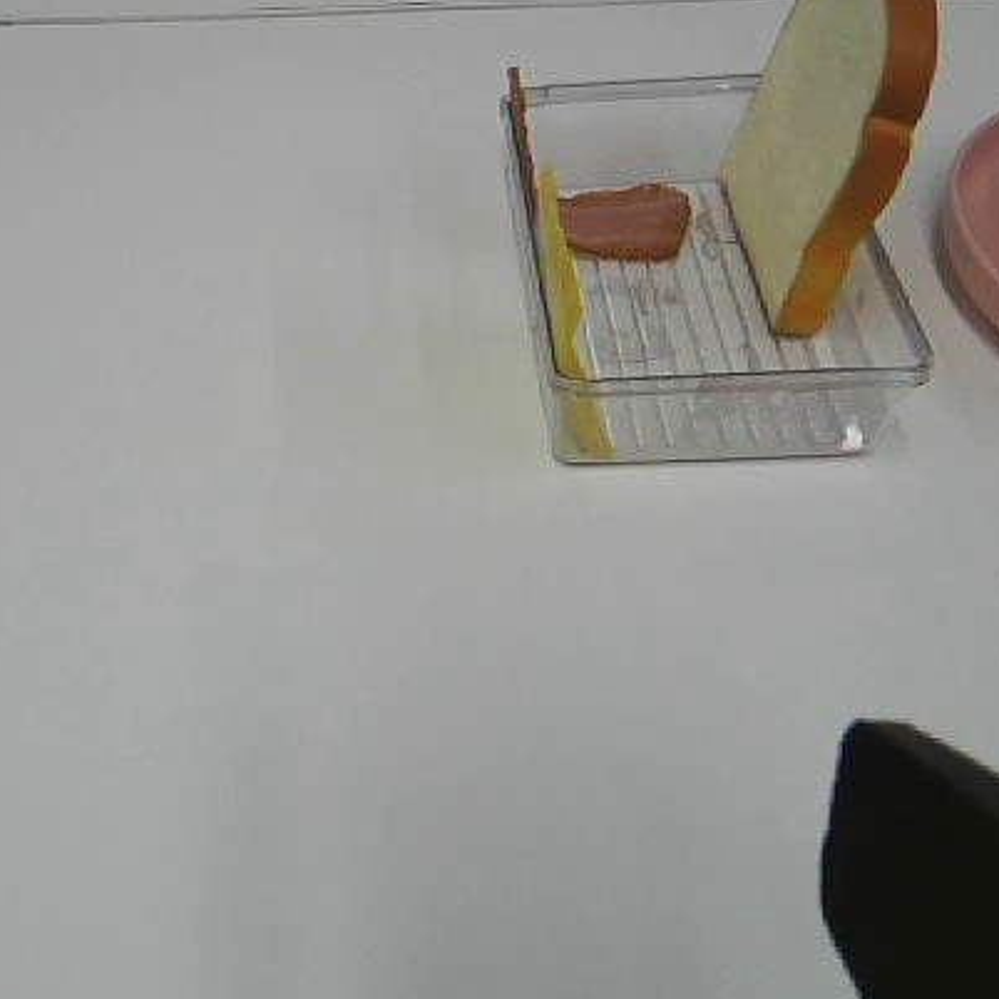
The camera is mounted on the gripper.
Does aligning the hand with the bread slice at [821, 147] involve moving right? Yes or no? Yes.
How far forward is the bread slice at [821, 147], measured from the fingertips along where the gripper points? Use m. About 0.384 meters.
